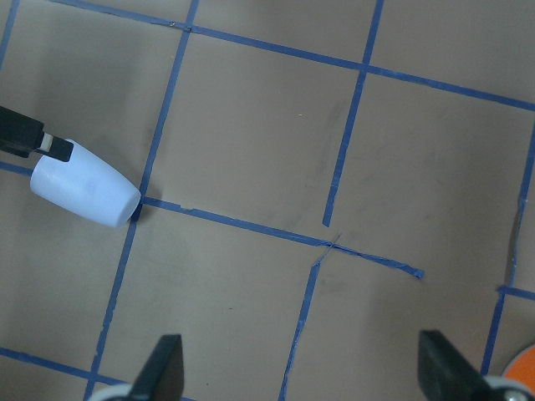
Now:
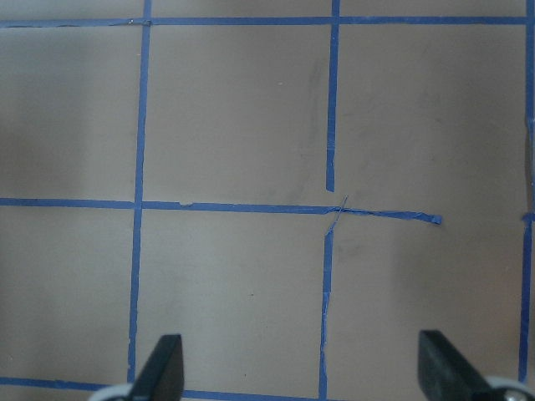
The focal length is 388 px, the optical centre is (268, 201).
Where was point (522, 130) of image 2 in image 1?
[513, 208]
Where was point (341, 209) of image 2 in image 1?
[332, 245]
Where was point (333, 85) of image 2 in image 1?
[349, 127]
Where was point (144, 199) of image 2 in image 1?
[147, 194]
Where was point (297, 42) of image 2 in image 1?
[324, 79]
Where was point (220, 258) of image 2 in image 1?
[207, 267]
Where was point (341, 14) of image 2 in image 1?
[371, 63]
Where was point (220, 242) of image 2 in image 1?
[211, 252]
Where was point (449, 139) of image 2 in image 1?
[445, 202]
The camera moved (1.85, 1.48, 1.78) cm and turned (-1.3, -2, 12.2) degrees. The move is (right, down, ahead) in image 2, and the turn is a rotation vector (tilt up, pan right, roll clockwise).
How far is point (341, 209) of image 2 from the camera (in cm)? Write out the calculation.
Same point in image 1: (332, 245)
Lens distortion: small
Corrected for the turn = (332, 245) rotated by (1.3, 2, -12.2) degrees = (353, 220)
Shift in x = 353 - 341 = 12 px
Pixels from centre = 353 - 268 = 85 px
Depth = (focal length * move right - pixels from centre * move ahead) / shift = (388 * 1.85 - 85 * 1.78) / 12 = (717.8 - 151.3) / 12 = 566.5 / 12 = 47.2 cm
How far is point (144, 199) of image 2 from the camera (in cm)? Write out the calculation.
Same point in image 1: (147, 194)
Lens distortion: small
Corrected for the turn = (147, 194) rotated by (1.3, 2, -12.2) degrees = (162, 209)
Shift in x = 162 - 144 = 18 px
Pixels from centre = 162 - 268 = -106 px
Depth = (focal length * move right - pixels from centre * move ahead) / shift = (388 * 1.85 - (-106) * 1.78) / 18 = (717.8 - (-188.68)) / 18 = 906.48 / 18 = 50.4 cm
